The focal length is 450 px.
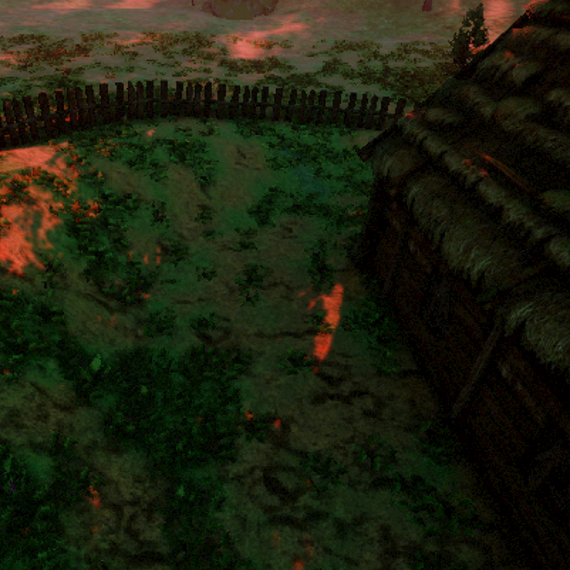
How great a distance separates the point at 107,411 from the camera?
846 cm

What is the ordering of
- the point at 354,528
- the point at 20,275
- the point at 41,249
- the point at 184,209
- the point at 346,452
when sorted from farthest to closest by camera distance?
the point at 184,209, the point at 41,249, the point at 20,275, the point at 346,452, the point at 354,528

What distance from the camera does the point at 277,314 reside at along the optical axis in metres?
11.9

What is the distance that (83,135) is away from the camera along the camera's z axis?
591 inches

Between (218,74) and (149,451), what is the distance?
24539mm

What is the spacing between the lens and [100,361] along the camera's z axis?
347 inches

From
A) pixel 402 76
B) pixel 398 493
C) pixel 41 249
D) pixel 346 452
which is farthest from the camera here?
pixel 402 76

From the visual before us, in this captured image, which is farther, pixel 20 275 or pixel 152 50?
pixel 152 50

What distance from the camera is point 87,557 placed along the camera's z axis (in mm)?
5881

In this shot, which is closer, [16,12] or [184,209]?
[184,209]

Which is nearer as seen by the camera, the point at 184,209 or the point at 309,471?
the point at 309,471

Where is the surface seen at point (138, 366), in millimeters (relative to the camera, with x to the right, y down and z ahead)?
(-3396, 1881, 9972)

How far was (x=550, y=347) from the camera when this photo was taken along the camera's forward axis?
22.0ft

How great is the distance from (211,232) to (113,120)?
19.9 feet

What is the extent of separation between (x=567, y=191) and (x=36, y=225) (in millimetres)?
10928

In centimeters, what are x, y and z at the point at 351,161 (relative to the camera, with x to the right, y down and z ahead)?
(252, -489, 1953)

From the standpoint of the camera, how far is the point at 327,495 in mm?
7927

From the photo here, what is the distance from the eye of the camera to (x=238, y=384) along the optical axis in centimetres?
980

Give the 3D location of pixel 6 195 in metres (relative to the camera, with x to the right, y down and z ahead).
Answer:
(-7.00, -2.24, 10.72)

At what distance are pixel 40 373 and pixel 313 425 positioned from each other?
5477 millimetres

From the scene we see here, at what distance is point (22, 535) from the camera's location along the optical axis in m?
5.61

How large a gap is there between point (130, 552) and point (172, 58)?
29.9 meters

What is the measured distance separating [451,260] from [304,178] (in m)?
10.7
